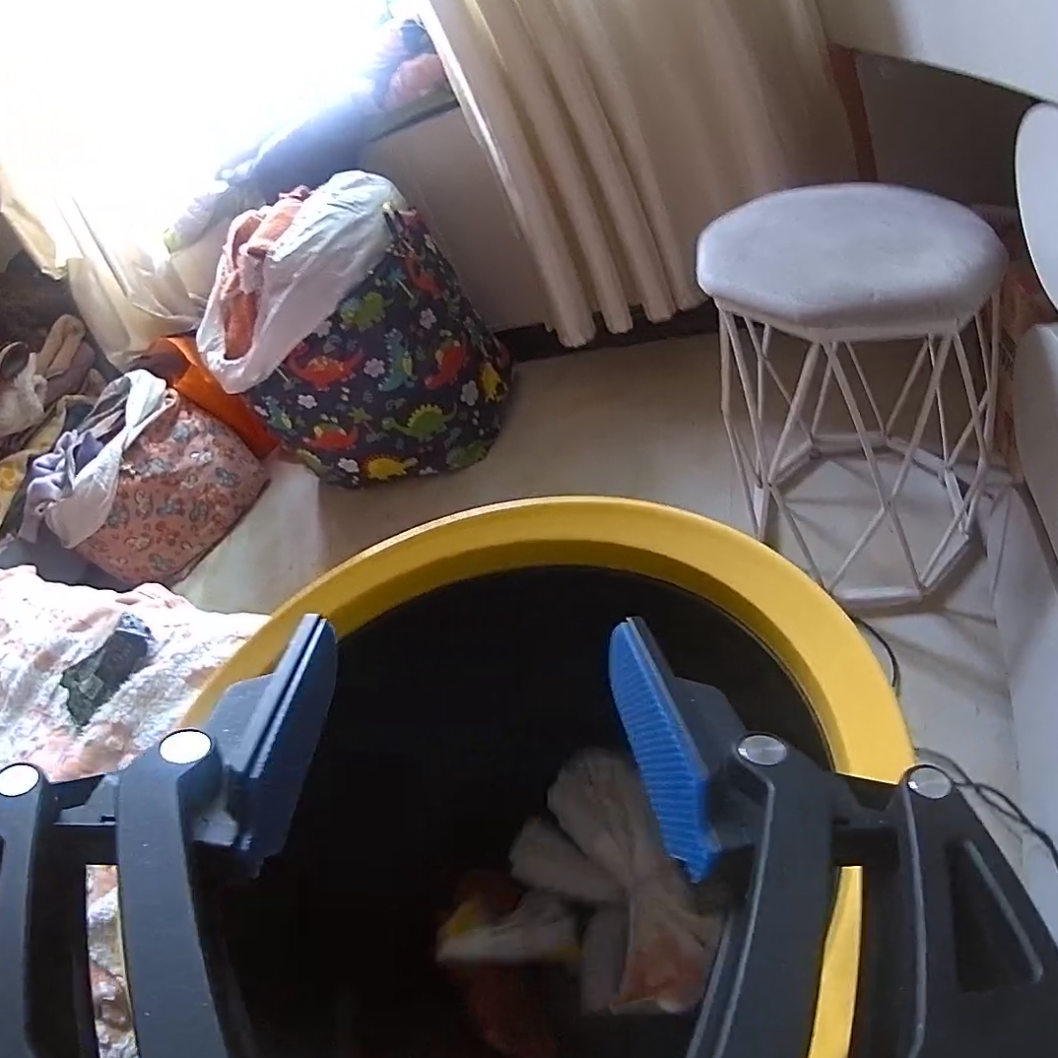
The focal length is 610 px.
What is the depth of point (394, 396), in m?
1.112
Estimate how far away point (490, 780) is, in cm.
29.3
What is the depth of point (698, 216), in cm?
100.9
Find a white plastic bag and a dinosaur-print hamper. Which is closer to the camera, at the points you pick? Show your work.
White plastic bag: pixel (338, 235), depth ≈ 97.1 cm
Dinosaur-print hamper: pixel (398, 386), depth ≈ 110.5 cm
Compare the depths: 97.1 < 110.5
Answer: white plastic bag
